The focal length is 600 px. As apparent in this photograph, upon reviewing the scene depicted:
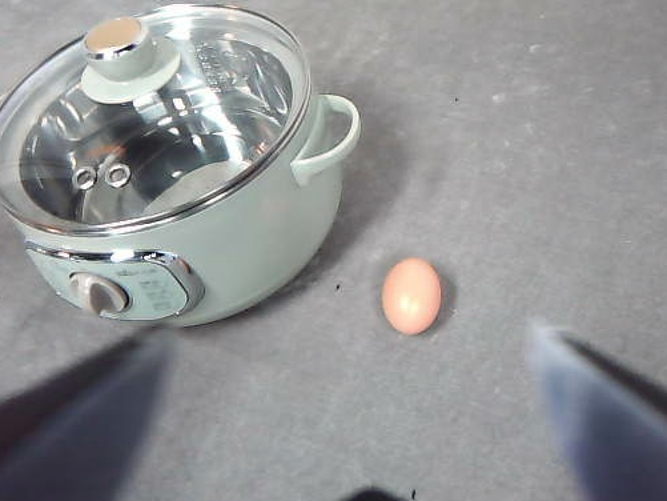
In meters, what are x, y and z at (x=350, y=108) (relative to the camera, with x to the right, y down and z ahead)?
(0.012, -0.101, 0.421)

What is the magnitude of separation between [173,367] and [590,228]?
33.8 cm

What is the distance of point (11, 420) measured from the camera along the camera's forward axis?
0.284ft

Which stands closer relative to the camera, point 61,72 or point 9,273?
point 61,72

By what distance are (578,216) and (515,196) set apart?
0.172 ft

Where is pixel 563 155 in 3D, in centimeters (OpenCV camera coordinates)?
(20.1, -8.3, 51.2)

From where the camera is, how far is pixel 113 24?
1.326 feet

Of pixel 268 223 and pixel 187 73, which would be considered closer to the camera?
pixel 268 223

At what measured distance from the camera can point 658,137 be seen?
504mm

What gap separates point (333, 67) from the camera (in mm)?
640

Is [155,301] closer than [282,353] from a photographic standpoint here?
Yes

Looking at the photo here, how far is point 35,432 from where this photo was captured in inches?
3.31

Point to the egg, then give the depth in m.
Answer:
(413, 296), 0.420 m

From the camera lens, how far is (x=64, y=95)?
0.485 meters

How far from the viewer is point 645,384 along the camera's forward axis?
101mm

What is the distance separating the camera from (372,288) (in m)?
0.472

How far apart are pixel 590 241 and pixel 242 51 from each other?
31.1cm

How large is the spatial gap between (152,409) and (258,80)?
39.8cm
